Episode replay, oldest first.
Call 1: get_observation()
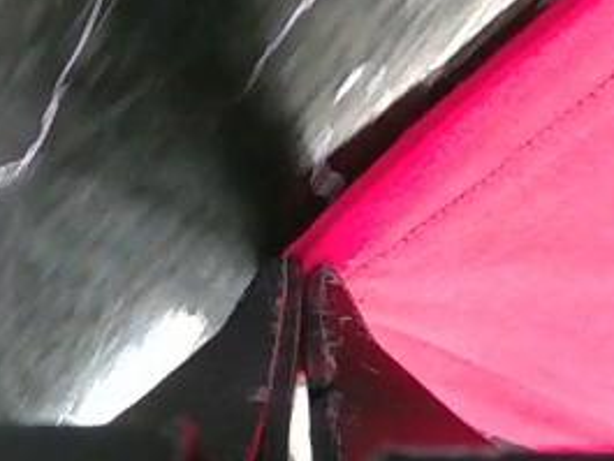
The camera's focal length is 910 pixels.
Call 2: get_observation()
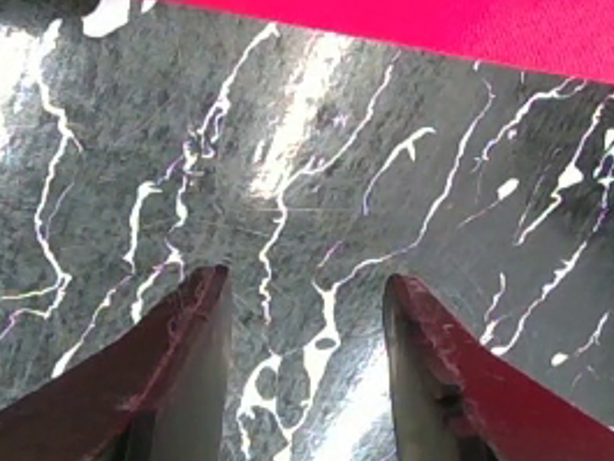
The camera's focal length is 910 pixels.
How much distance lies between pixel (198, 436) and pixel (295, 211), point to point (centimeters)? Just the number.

9.9

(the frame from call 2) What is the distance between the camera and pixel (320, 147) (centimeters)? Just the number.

20.9

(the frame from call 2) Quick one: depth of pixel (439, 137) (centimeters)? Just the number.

22.2

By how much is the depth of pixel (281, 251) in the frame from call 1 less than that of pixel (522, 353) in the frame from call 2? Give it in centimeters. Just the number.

14.7

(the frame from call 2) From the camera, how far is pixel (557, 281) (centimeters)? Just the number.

27.9

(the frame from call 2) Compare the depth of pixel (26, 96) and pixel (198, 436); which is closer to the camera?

pixel (198, 436)

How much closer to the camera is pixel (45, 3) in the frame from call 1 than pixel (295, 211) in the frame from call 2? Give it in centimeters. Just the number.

10.4

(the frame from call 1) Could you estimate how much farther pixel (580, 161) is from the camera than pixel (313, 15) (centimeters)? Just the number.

2.0

